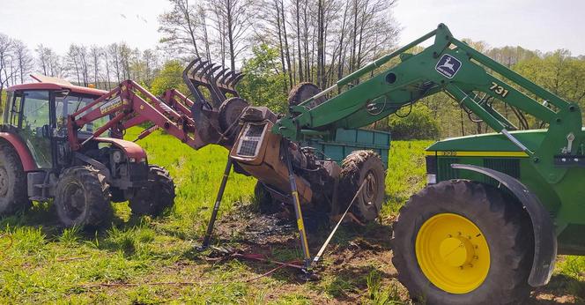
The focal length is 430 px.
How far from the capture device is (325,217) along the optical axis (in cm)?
704

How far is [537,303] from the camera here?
3.96 meters

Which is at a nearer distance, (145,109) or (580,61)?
(145,109)

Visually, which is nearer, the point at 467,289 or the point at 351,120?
the point at 467,289

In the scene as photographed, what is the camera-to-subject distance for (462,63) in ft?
14.3

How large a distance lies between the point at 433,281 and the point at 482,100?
206cm

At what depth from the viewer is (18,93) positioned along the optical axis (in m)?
7.97

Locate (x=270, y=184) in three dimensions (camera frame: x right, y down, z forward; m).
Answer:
(-0.32, 0.48, 6.53)

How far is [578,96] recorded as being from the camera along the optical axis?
3259 cm

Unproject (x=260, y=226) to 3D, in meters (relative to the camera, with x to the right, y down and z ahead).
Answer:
(-0.53, 1.22, 7.12)

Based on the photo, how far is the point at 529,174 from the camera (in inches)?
155

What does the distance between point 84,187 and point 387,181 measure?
6.91 meters

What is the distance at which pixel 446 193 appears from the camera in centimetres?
380

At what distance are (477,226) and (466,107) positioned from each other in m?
1.38

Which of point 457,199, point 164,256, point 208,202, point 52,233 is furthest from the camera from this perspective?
point 208,202

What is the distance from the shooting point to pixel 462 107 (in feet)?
14.9

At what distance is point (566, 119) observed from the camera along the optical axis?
12.1 ft

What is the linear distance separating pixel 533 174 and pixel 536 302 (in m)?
1.18

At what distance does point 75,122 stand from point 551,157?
24.0ft

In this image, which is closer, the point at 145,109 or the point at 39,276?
the point at 39,276

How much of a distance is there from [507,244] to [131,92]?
6122 millimetres

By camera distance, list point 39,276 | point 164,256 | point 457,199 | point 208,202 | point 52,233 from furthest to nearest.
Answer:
1. point 208,202
2. point 52,233
3. point 164,256
4. point 39,276
5. point 457,199

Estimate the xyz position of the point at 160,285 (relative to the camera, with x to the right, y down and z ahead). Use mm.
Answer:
(-1408, 1418, 4641)
